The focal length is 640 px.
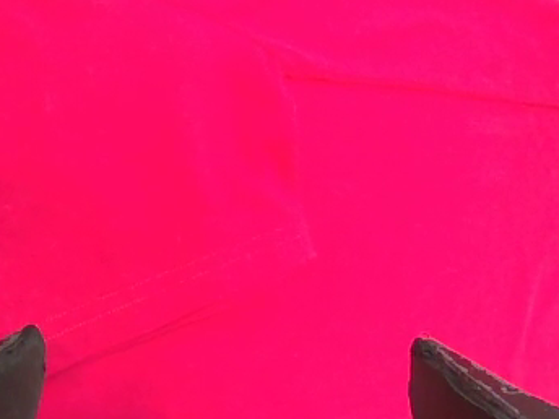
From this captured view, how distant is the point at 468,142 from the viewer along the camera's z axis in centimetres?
43.4

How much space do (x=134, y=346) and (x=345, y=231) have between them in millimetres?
140

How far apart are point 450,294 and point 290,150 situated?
0.500 feet

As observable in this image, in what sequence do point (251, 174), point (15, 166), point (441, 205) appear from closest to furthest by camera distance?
point (15, 166) < point (251, 174) < point (441, 205)

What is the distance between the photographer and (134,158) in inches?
11.40

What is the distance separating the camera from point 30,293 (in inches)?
10.16

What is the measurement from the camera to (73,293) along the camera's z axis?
10.57 inches

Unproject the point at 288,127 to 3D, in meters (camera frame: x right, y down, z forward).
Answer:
(0.004, -0.042, 0.342)

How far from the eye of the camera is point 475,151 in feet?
1.435

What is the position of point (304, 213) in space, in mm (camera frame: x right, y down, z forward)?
(13, 3, 348)

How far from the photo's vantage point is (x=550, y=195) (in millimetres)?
483

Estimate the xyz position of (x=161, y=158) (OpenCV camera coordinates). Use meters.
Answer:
(-0.055, -0.023, 0.298)

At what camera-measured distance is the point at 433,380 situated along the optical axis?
0.130m

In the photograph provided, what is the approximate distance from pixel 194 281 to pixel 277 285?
0.165 feet

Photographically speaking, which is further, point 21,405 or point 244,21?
point 244,21

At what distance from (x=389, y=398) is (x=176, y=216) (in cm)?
17.5

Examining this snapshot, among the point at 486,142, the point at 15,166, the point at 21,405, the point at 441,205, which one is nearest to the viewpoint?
the point at 21,405

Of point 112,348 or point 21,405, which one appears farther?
point 112,348

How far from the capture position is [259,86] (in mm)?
332

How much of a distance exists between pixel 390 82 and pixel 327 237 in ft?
0.348

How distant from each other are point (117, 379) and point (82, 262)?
5.6 cm

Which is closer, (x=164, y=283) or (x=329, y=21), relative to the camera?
(x=164, y=283)

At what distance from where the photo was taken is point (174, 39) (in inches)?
12.09
